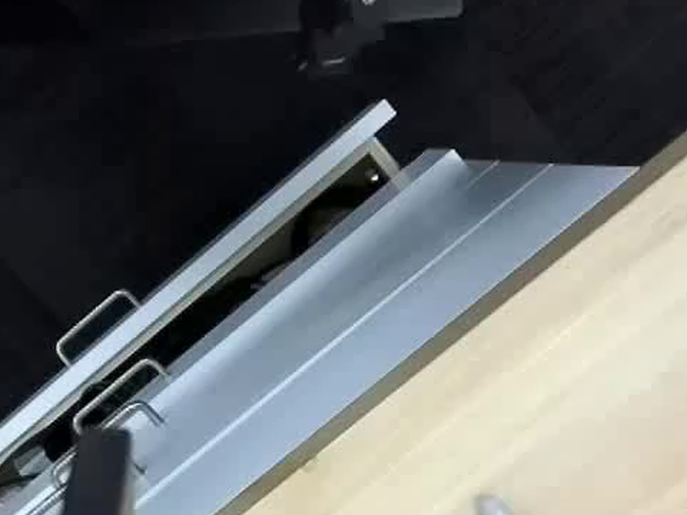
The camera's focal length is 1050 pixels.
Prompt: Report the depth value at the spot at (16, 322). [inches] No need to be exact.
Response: 51

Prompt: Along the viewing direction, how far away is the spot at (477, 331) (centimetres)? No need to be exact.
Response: 45

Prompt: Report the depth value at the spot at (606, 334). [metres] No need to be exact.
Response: 0.45

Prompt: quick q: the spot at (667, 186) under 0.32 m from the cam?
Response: no

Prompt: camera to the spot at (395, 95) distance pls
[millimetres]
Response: 1312

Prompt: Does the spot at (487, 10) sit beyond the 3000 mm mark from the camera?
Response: no

